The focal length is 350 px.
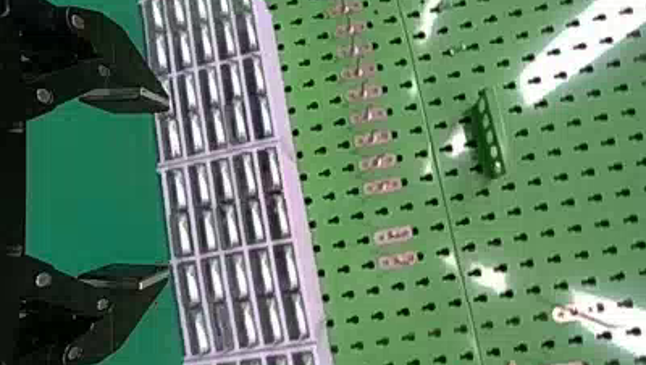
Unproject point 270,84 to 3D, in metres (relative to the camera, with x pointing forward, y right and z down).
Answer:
(0.631, -0.095, -0.176)

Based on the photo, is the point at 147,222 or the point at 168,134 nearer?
the point at 147,222

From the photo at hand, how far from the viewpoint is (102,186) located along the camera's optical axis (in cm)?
47.5

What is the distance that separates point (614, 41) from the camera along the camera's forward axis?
69.2 centimetres

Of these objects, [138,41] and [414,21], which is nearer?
[138,41]

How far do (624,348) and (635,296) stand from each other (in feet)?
0.309

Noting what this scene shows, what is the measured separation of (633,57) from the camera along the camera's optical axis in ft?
2.244

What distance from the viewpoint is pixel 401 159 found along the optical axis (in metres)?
0.722

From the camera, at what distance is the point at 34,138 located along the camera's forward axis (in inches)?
15.50

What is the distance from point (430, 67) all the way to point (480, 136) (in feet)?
0.583

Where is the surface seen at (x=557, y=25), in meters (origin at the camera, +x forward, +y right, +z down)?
(0.709, 0.475, -0.318)

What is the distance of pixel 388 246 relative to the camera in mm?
693

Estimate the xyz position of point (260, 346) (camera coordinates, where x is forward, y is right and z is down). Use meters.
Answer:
(0.550, -0.099, 0.263)

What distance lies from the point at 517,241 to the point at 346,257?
32.9 cm

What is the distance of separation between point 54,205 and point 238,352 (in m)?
0.339

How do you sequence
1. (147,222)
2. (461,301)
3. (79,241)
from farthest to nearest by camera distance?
1. (461,301)
2. (147,222)
3. (79,241)

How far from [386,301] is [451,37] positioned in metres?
0.555

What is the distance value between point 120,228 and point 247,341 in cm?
26.4

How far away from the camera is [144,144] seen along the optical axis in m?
0.586

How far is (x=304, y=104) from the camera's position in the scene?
752 millimetres

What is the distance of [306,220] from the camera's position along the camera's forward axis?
0.699m

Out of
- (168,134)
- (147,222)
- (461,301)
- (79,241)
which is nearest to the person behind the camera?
(79,241)

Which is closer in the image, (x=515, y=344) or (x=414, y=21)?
(x=515, y=344)
